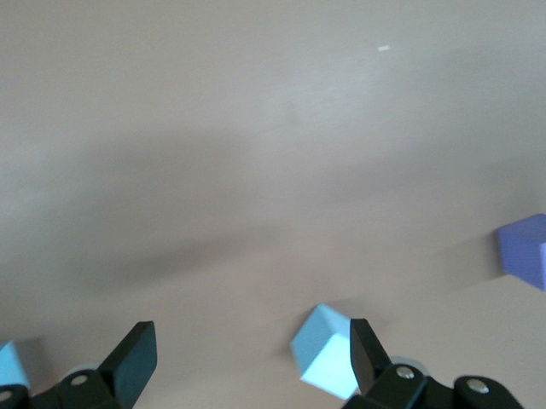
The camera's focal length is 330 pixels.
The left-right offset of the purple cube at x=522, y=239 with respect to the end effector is 29 cm right.
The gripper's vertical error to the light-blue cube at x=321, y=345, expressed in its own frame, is 10 cm down.
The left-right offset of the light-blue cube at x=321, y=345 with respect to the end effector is 6 cm right.
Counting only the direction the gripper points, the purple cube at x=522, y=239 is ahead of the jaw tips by 20 cm.
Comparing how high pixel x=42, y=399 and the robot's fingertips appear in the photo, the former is lower.
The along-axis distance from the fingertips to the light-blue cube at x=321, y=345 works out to 16 cm.
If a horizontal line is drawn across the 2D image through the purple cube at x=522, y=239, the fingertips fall below it.
